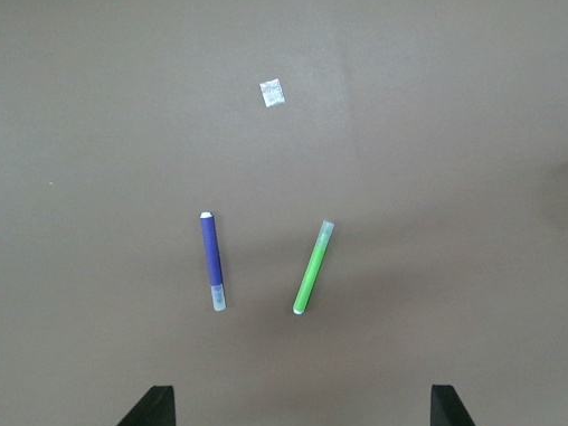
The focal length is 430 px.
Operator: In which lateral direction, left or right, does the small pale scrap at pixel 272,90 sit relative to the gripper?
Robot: left
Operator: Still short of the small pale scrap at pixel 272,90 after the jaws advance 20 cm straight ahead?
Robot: yes
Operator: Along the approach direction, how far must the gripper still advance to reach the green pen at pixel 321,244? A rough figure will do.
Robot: 41 cm
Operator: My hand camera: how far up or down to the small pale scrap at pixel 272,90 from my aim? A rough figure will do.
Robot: up 20 cm
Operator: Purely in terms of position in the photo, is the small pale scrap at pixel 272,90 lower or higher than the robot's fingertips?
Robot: higher
